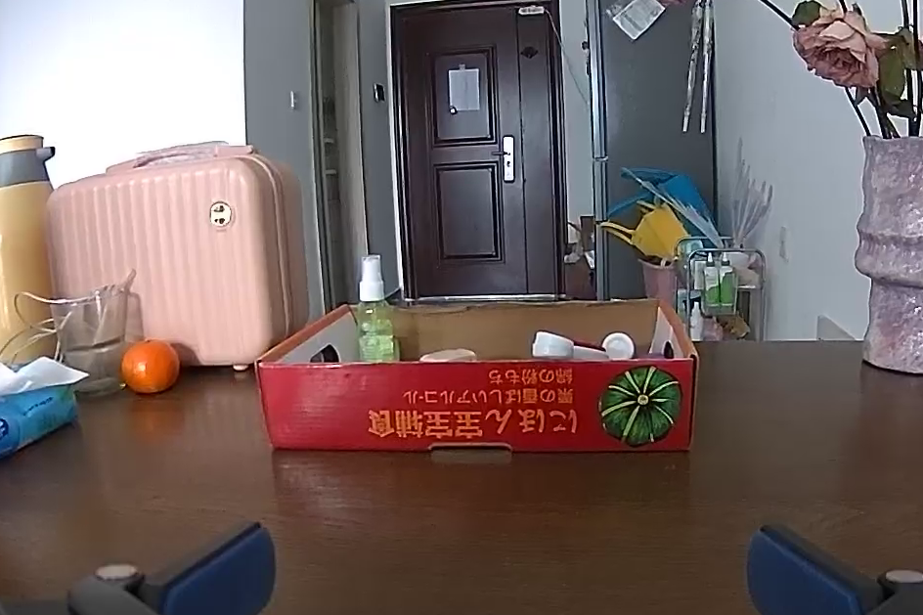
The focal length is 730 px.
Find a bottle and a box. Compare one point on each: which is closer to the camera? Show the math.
Bottle: pixel (383, 337), depth ≈ 70.6 cm
Box: pixel (324, 400), depth ≈ 53.8 cm
Comparison: 53.8 < 70.6
Closer to the camera: box
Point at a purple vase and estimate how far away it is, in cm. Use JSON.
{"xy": [915, 258], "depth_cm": 64.0}
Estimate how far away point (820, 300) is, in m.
1.677
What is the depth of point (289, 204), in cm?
80.6
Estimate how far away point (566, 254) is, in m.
5.045
